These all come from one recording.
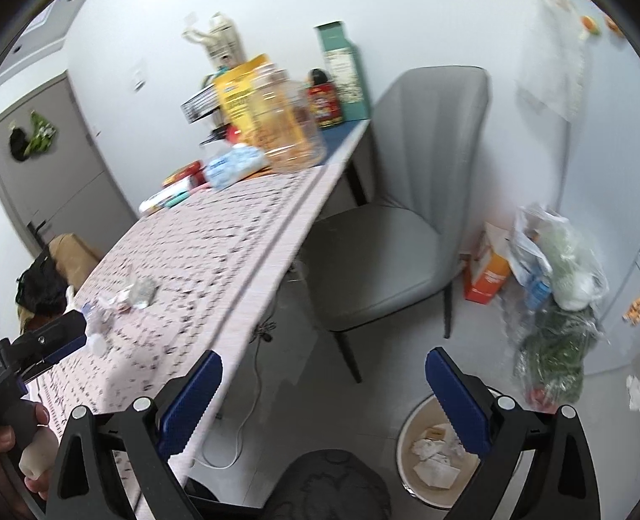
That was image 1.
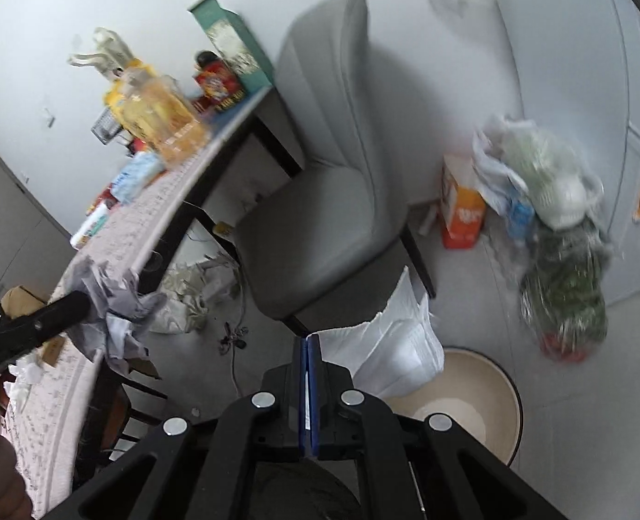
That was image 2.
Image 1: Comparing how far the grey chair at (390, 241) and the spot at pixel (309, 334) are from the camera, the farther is the spot at pixel (309, 334).
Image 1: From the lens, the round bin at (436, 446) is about 456 mm away.
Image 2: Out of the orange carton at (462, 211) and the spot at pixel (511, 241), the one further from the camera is the orange carton at (462, 211).
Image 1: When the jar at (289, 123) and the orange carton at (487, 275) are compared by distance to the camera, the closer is the jar.
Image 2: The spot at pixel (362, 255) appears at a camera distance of 580 mm.
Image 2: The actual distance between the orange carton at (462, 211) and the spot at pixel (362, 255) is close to 456 mm.
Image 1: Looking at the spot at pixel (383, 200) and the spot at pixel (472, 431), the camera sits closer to the spot at pixel (472, 431).
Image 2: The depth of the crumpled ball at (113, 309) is 135 mm.
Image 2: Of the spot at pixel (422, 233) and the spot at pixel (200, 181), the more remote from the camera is the spot at pixel (422, 233).
